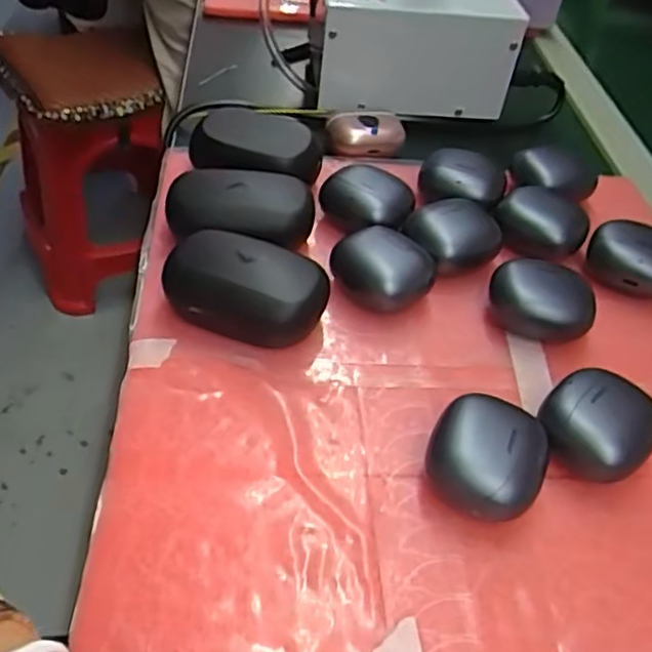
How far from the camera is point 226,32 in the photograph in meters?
0.660

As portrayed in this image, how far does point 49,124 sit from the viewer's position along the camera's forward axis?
1.077 metres

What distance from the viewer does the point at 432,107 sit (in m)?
0.537

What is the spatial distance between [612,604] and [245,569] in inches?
6.01

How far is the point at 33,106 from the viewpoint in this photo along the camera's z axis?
1.055m

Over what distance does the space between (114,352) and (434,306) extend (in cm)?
98.9

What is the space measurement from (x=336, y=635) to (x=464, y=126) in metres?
0.418

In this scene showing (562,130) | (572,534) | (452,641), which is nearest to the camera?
(452,641)

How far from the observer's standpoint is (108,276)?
1.295 meters

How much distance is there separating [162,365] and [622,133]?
0.447 meters

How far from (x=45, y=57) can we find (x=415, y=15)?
92.3cm

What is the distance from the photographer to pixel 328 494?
11.94 inches

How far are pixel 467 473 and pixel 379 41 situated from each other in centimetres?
34.4

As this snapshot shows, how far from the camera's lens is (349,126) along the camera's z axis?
49.2cm

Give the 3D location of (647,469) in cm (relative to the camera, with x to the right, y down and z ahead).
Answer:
(15.4, 6.8, 32.2)

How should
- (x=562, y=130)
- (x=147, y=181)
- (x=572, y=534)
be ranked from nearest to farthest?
1. (x=572, y=534)
2. (x=562, y=130)
3. (x=147, y=181)

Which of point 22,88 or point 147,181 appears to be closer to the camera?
point 22,88

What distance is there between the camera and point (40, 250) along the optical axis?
1322mm

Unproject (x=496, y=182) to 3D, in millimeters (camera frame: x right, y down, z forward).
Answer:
(113, -94, 445)

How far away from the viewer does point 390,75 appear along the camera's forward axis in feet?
1.709

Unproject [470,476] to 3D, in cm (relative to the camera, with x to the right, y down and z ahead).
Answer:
(6.1, 6.4, 28.6)

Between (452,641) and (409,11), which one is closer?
(452,641)

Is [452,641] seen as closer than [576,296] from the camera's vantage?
Yes
